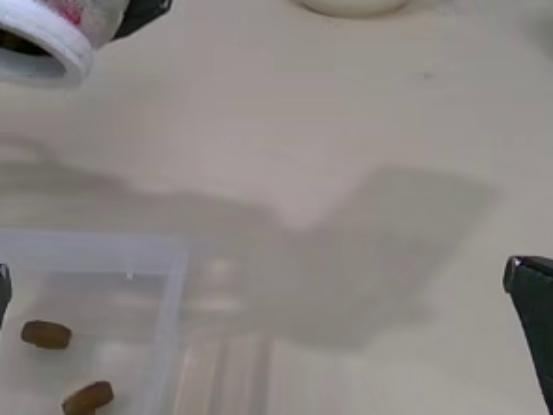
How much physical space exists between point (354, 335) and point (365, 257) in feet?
0.161

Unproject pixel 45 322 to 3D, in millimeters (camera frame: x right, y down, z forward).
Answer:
(-90, 45, 281)

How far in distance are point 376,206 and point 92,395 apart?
170mm

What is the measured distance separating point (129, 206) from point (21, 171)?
0.222 feet

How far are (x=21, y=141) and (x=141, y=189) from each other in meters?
0.084

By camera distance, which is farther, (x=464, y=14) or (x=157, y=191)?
(x=464, y=14)

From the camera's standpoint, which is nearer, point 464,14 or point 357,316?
point 357,316

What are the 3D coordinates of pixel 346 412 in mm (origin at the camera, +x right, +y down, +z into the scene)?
(24, 71, 260)

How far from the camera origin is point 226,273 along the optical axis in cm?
31.8

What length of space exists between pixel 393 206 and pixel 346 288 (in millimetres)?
67

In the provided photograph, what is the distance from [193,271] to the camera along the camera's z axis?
0.318 meters

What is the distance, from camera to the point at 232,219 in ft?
1.144

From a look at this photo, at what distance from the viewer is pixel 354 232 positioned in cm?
34.3

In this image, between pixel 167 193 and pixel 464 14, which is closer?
pixel 167 193

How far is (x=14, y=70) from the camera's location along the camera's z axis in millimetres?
193

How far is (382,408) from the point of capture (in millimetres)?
261

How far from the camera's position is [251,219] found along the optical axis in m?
0.349

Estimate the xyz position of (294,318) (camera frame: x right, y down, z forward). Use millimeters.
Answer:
(7, 45, 297)

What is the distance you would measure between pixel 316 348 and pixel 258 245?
6.6 cm

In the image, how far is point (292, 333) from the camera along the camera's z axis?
291mm

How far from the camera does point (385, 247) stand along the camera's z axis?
0.335 meters
